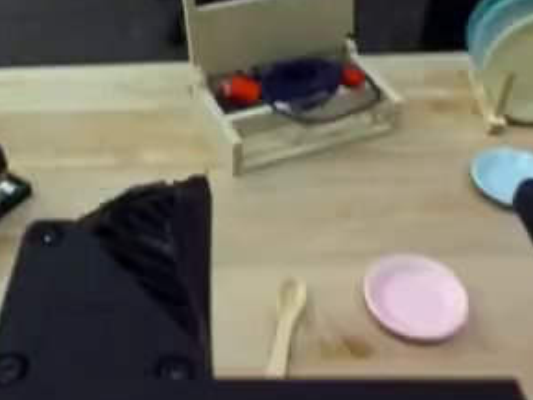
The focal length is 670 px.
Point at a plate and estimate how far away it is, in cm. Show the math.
Location: (414, 297)
Endpoints: (364, 298), (469, 298)
Apparent span = 469 − 364 = 105 px
Physical span ≈ 8.0 cm
Depth = focal length × physical span / apparent span = 670 × 8.0 / 105 = 51.0 cm
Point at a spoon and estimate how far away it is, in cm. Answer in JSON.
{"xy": [286, 325], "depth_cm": 51.3}
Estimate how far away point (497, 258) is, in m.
0.559
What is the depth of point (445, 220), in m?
0.592
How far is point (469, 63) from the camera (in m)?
0.777
